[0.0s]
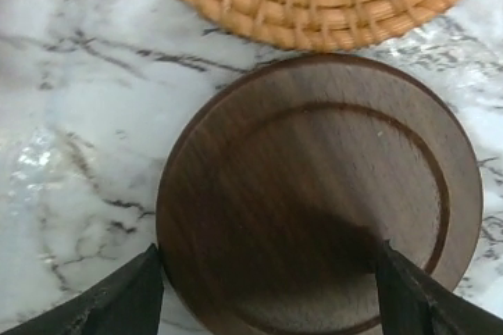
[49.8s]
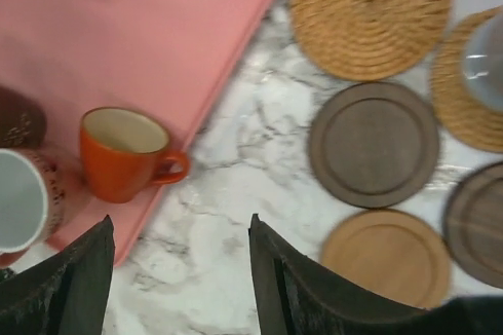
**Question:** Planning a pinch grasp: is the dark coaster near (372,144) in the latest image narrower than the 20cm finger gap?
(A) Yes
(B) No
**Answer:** (A) Yes

